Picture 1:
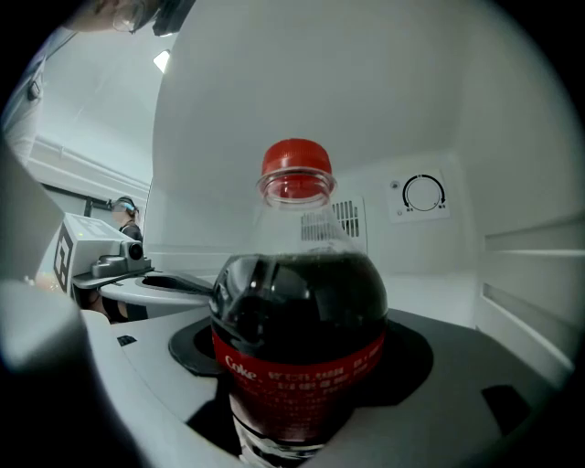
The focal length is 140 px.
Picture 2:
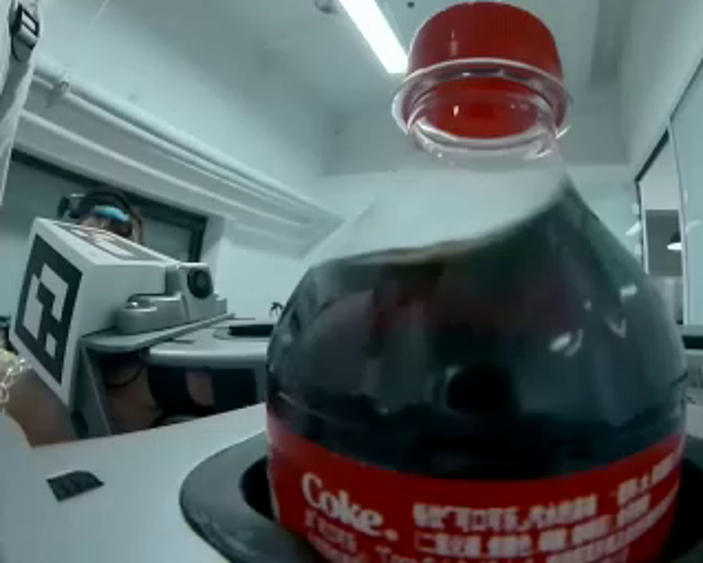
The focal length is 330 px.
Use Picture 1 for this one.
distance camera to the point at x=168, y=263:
17.6 cm
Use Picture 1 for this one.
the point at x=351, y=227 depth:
15.7 cm
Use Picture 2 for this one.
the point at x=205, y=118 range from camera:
238.3 cm
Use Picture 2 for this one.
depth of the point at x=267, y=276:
330.5 cm
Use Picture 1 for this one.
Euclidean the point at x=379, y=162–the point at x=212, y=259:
29.7 cm
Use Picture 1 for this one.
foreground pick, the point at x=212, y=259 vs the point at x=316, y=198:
the point at x=316, y=198
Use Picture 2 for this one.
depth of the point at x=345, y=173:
340.1 cm
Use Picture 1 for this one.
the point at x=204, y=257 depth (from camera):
22.2 cm
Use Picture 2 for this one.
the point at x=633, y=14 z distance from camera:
130.8 cm
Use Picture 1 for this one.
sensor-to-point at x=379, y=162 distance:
13.2 cm
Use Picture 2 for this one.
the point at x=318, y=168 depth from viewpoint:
344.2 cm
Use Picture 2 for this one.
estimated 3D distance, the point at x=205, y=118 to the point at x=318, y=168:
131.1 cm
